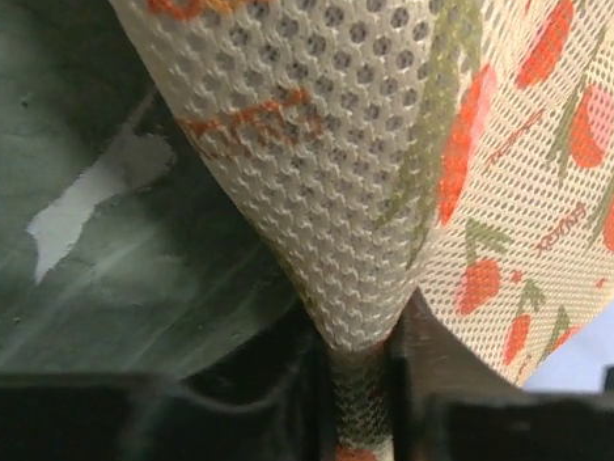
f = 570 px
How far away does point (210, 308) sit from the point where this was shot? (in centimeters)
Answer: Maybe 14.9 cm.
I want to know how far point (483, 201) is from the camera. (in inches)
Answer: That's 5.6 in.
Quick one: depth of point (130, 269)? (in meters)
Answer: It's roughly 0.124 m from the lens.
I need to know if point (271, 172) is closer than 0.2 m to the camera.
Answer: Yep.
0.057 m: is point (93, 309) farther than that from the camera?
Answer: Yep.
